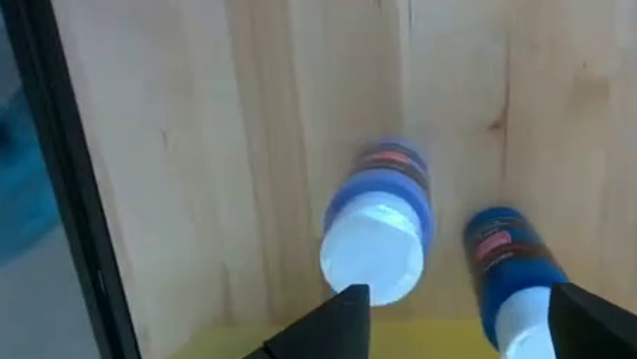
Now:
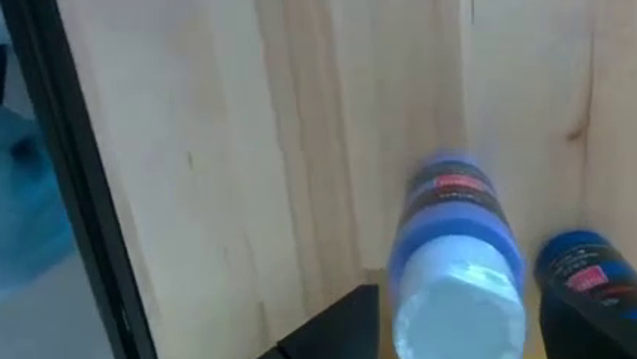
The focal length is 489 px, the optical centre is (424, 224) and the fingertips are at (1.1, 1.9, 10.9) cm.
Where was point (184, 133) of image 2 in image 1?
[160, 112]
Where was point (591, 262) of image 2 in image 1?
[501, 229]
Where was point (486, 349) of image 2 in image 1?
[391, 273]
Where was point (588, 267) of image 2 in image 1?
[498, 232]
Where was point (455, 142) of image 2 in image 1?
[395, 129]
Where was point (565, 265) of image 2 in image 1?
[483, 232]
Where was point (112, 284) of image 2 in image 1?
[90, 247]
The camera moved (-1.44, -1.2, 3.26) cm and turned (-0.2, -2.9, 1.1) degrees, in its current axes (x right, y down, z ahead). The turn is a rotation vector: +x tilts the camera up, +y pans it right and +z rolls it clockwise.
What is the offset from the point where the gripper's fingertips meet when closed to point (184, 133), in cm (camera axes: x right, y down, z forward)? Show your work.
Match in image 1: (160, 112)
Lens distortion: small, but the shift is too small to rely on once the turn is undone
Depth ~ 18.5 cm
Right of the camera = (x - centre x) * depth / focal length = (184 - 424) * 18.5 / 489 = -9.1 cm
Down from the camera = (y - centre y) * depth / focal length = (133 - 224) * 18.5 / 489 = -3.4 cm
Offset = (right, down, depth) - fingertips = (-9.1, -3.4, 18.5) - (1.1, 1.9, 10.9) = (-10.2, -5.3, 7.6) cm
If I closed now, would that point be between the fingertips? no
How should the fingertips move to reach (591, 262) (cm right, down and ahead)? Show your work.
Match in image 1: (501, 229)
Lens distortion: small
Without the rotation = (501, 229) rotated by (0.2, 2.9, -1.1) degrees = (527, 226)
Shift in x = 527 - 591 = -64 px
Pixels from centre = 527 - 424 = 103 px
Depth = (focal length * move right - pixels from centre * move ahead) / shift = (489 * (-1.44) - 103 * 3.26) / (-64) = (-704.16 - 335.78) / (-64) = -1039.94 / (-64) = 16.2 cm
Right of the camera = (x - centre x) * depth / focal length = (591 - 424) * 16.2 / 489 = 5.5 cm
Down from the camera = (y - centre y) * depth / focal length = (262 - 224) * 16.2 / 489 = 1.3 cm
Offset = (right, down, depth) - fingertips = (5.5, 1.3, 16.2) - (1.1, 1.9, 10.9) = (4.4, -0.6, 5.3) cm
If I closed now, would that point be between the fingertips? no
